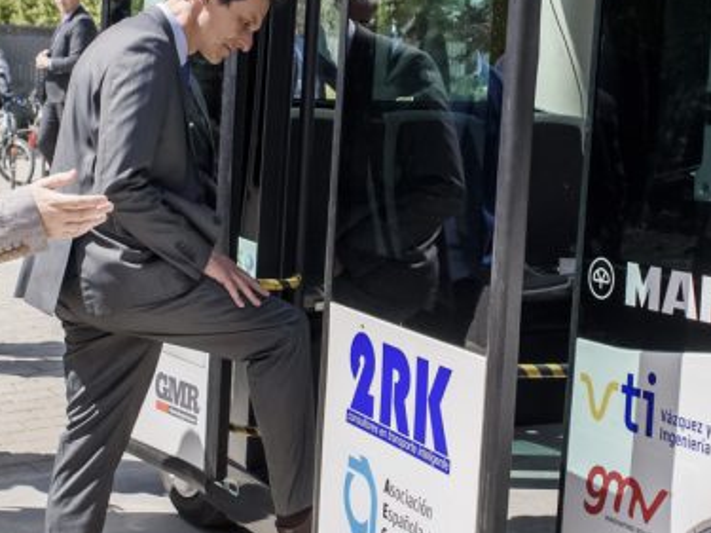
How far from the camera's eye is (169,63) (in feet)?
13.0

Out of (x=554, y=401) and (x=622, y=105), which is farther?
(x=554, y=401)

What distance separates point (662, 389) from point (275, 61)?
2.06 m

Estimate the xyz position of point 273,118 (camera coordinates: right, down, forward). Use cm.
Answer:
(-24, -45, 461)

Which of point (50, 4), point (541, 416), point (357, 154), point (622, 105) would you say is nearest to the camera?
point (622, 105)

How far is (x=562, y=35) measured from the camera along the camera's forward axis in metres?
4.33

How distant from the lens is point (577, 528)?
3.15 meters

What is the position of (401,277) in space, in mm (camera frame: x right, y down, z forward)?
(105, 25, 3469)

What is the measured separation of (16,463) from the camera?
6462 millimetres

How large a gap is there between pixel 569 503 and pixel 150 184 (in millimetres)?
1463

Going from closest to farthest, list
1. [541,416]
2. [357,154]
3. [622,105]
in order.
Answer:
[622,105] → [357,154] → [541,416]

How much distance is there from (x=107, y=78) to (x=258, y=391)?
3.06 ft

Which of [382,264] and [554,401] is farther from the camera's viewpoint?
[554,401]

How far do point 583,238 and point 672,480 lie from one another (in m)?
0.53

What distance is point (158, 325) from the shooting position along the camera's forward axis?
4099 millimetres

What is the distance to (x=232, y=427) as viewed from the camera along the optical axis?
4894 millimetres

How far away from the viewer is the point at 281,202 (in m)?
4.67

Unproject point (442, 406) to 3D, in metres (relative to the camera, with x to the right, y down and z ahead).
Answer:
(0.19, 0.30, 3.23)

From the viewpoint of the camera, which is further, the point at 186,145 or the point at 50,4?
the point at 50,4

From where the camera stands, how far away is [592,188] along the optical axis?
3.09m

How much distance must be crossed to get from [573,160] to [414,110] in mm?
1125

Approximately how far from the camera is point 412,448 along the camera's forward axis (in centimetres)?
337

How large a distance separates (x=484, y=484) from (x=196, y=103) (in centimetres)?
154
